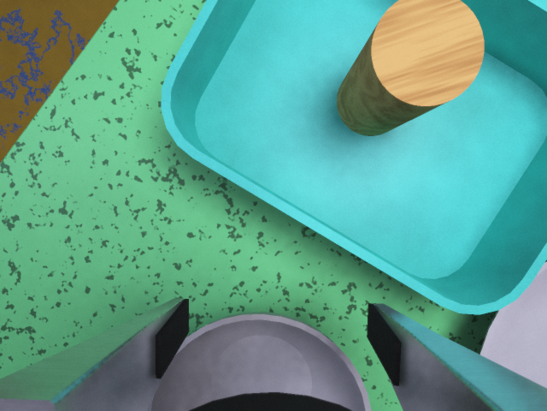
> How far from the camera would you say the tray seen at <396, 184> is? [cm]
The tray seen at <396, 184> sits about 20 cm away.
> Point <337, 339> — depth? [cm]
It's roughly 21 cm from the lens.
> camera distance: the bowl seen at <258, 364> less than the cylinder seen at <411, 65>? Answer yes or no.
No
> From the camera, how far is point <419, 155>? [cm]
I'd say 20 cm.
